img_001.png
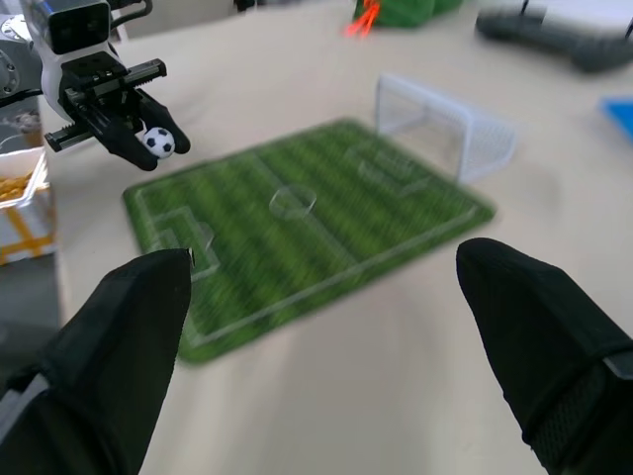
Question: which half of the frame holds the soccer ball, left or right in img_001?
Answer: left

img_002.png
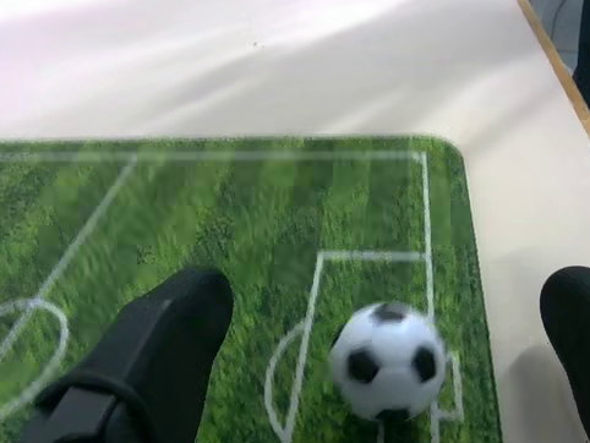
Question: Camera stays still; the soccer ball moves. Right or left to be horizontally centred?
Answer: left

